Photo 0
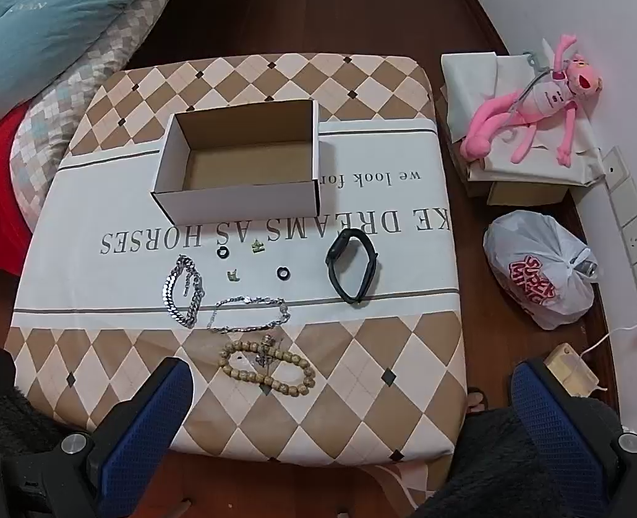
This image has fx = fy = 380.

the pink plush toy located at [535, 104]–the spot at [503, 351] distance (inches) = 23.8
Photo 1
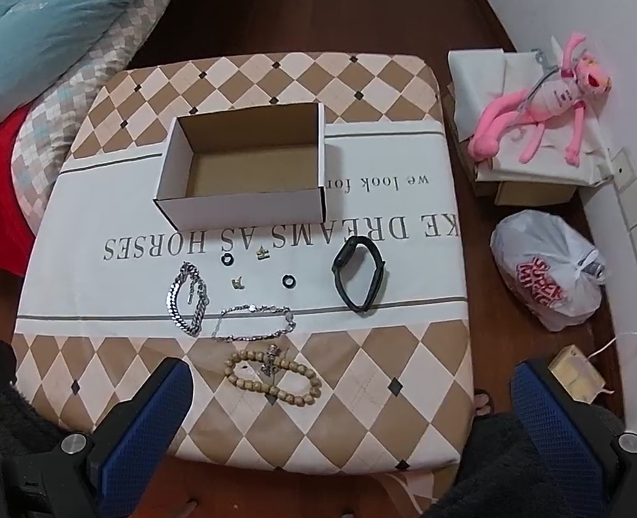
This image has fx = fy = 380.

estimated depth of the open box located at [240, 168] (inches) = 18.3
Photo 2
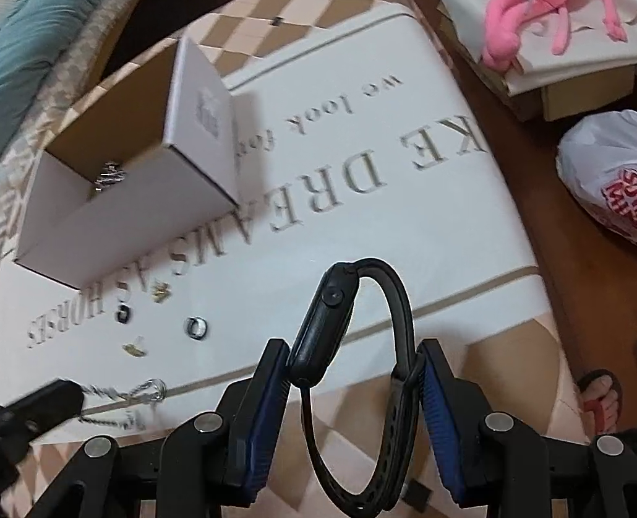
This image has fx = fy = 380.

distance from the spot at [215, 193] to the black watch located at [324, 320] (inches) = 5.4
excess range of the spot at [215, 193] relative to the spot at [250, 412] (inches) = 5.6
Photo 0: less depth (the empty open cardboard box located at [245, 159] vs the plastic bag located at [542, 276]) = empty open cardboard box
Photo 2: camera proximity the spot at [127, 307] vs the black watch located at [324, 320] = black watch located at [324, 320]
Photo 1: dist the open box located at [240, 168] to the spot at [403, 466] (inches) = 15.3
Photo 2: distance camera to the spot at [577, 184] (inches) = 19.8
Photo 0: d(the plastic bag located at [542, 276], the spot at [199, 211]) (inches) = 25.2
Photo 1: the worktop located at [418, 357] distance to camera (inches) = 14.4
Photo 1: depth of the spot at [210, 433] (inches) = 13.6
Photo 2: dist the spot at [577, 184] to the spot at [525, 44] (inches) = 9.7
